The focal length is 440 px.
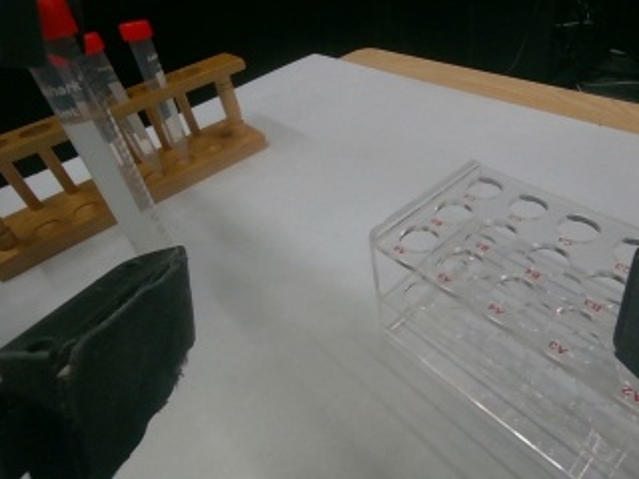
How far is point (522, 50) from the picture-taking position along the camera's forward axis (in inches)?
54.47

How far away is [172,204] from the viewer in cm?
38.2

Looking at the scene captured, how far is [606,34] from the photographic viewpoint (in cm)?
166.3

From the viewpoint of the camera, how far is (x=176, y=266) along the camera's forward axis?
0.08 m

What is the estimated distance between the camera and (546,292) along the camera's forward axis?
0.16 meters

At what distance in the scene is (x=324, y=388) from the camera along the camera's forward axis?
0.731ft

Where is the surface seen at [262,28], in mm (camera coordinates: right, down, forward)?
(-156, -589, 1226)

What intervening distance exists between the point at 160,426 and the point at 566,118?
39.2cm

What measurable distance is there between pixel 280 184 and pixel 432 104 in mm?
186

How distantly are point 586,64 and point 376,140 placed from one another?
1.76 metres

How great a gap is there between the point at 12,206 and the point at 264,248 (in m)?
0.27

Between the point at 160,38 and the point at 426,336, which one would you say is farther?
the point at 160,38

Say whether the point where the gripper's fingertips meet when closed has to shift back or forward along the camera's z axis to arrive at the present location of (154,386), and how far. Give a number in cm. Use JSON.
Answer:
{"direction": "back", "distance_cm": 3.8}

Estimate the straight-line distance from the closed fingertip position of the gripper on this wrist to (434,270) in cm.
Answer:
7.0

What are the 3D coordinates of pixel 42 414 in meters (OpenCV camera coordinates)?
(-0.034, 0.022, 0.057)

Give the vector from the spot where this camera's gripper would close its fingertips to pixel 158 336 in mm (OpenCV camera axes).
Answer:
(-45, 10, -37)

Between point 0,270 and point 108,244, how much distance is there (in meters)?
0.07

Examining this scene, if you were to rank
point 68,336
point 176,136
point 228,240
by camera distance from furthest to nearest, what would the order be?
point 176,136
point 228,240
point 68,336

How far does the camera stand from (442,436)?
0.19m

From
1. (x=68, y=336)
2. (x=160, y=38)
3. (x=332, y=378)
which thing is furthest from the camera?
(x=160, y=38)

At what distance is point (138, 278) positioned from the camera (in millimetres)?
73

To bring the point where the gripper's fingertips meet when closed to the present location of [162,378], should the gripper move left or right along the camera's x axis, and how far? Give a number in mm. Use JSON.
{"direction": "left", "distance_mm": 45}

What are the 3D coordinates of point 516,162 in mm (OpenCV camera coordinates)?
(159, -62, 337)

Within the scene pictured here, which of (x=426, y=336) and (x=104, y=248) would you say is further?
(x=104, y=248)

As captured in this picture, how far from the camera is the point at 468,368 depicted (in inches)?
8.39

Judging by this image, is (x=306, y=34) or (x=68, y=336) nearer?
(x=68, y=336)
